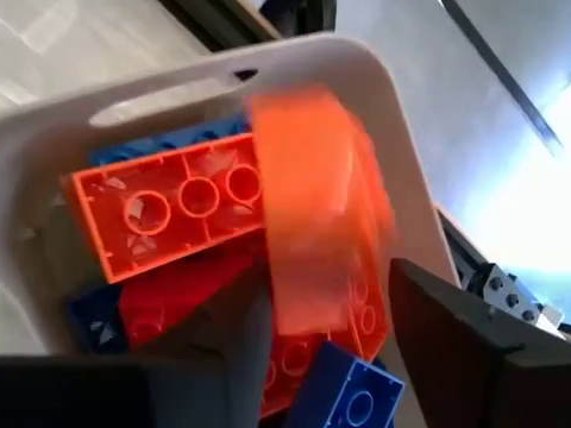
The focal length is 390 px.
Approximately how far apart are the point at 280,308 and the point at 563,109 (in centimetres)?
215.9

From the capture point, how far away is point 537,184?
5.482 ft

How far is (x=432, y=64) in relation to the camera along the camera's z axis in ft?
4.645

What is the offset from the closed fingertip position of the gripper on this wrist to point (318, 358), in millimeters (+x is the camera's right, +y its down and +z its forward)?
(1, 37, 37)

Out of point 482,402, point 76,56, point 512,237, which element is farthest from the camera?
point 512,237

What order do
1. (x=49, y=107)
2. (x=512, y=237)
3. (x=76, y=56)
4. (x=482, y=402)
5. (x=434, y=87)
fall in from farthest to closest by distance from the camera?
(x=512, y=237)
(x=434, y=87)
(x=76, y=56)
(x=49, y=107)
(x=482, y=402)

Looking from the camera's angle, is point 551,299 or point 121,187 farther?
point 551,299

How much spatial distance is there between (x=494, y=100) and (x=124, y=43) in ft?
5.601

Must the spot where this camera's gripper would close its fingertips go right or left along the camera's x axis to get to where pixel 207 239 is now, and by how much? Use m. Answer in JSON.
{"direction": "left", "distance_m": 0.036}

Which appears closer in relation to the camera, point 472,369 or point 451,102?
point 472,369

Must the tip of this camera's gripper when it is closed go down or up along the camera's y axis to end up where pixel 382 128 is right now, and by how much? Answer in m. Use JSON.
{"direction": "up", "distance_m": 0.051}

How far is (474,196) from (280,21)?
4.925ft

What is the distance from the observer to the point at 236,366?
69 millimetres

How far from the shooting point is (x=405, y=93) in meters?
1.358

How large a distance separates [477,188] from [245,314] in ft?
5.360

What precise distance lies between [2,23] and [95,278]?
0.368 feet

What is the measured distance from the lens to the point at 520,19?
1.638m

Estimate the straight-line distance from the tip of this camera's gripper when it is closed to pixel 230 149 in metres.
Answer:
0.053

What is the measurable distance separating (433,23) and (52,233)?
159.6 cm

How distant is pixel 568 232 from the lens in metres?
1.759

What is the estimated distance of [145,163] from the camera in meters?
0.115

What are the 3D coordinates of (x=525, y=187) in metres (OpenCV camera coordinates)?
(1.027, -0.114, 1.636)

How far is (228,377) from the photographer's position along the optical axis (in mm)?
65

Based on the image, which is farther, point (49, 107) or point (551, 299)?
point (551, 299)

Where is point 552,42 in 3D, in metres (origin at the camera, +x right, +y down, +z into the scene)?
(1.218, -0.783, 1.732)

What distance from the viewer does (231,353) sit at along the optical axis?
6.6 centimetres

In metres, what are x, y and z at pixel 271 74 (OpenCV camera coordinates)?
(-0.005, -0.049, 0.137)
